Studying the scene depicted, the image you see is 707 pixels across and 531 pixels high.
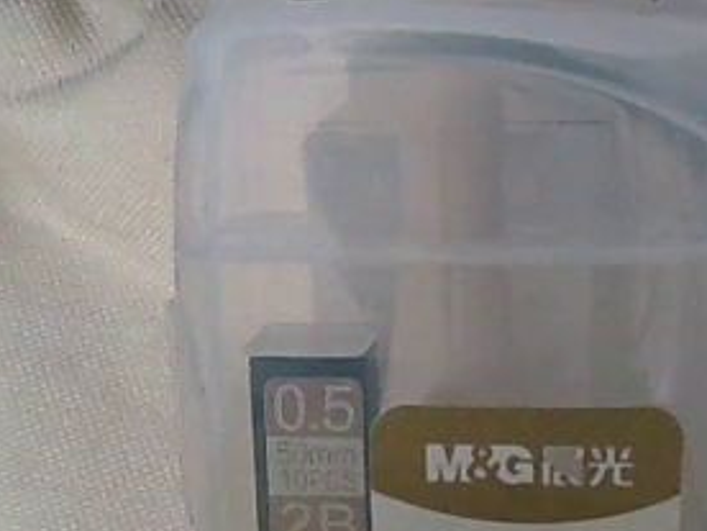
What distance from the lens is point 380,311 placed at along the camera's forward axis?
7.7 centimetres

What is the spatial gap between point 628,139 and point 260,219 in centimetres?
2.9

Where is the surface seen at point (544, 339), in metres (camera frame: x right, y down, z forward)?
(0.014, 0.006, 0.075)

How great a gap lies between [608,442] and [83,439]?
85 mm

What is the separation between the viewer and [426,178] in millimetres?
77

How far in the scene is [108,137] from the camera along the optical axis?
14.1 centimetres

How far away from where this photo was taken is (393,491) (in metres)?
0.07

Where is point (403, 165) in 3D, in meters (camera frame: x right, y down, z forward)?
(0.004, -0.008, 0.077)

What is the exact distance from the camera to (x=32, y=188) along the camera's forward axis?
0.482ft

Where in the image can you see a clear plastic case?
(472,301)

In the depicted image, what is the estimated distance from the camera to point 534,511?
0.234 feet

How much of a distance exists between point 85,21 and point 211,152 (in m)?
0.07

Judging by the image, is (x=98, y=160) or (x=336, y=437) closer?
(x=336, y=437)

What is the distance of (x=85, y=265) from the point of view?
5.65 inches

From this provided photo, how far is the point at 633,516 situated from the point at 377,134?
3.5 centimetres

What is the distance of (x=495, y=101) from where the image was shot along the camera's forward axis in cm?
7.6
